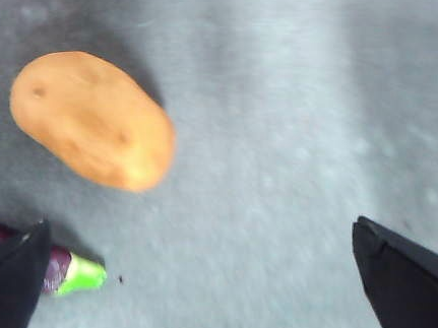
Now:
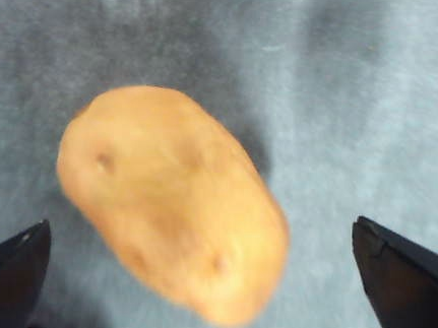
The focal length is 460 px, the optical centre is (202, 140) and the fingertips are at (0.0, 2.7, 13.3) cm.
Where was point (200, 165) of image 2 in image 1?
[98, 80]
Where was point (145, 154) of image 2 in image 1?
[62, 80]
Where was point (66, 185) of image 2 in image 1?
[19, 118]
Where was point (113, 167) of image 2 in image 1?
[44, 93]
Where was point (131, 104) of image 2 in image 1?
[49, 58]
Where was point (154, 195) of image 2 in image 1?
[73, 101]
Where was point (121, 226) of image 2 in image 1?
[56, 127]
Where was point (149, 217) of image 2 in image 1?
[73, 115]
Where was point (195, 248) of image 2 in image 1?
[105, 129]
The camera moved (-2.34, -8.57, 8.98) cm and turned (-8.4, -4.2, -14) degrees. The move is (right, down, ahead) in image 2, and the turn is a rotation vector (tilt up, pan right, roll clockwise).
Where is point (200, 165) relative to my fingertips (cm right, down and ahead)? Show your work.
In image 1: (98, 80)
Lens distortion: small
With the camera's turn undone = (98, 80) rotated by (8.4, 4.2, 14) degrees = (156, -9)
Disparity in y = -9 − 165 = -174 px
Pixels from centre = -9 − 140 = -149 px
Depth = (focal length × move down − pixels from centre × move ahead) ÷ disparity = (460 × (-8.57) − (-149) × 8.98) ÷ (-174) = (-3942.2 − (-1338.02)) ÷ (-174) = -2604.18 ÷ (-174) = 15.0 cm
Right of the camera = (x − centre x) × depth ÷ focal length = (200 − 202) × 15.0 ÷ 460 = -0.1 cm
Down from the camera = (y − centre y) × depth ÷ focal length = (165 − 140) × 15.0 ÷ 460 = 0.8 cm
From the fingertips = (right, down, depth) − fingertips = (-0.1, 0.8, 15.0) − (0.0, 2.7, 13.3) = (-0.1, -1.9, 1.7) cm
Would closing now pinch that exact spot? no
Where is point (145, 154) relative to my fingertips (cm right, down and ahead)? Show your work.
In image 1: (62, 80)
Lens distortion: small
With the camera's turn undone = (62, 80) rotated by (8.4, 4.2, 14) degrees = (121, -17)
Disparity in y = -17 − 154 = -171 px
Pixels from centre = -17 − 140 = -157 px
Depth = (focal length × move down − pixels from centre × move ahead) ÷ disparity = (460 × (-8.57) − (-157) × 8.98) ÷ (-171) = (-3942.2 − (-1409.86)) ÷ (-171) = -2532.34 ÷ (-171) = 14.8 cm
Right of the camera = (x − centre x) × depth ÷ focal length = (145 − 202) × 14.8 ÷ 460 = -1.8 cm
Down from the camera = (y − centre y) × depth ÷ focal length = (154 − 140) × 14.8 ÷ 460 = 0.5 cm
From the fingertips = (right, down, depth) − fingertips = (-1.8, 0.5, 14.8) − (0.0, 2.7, 13.3) = (-1.8, -2.2, 1.5) cm
Would closing now pinch that exact spot? no
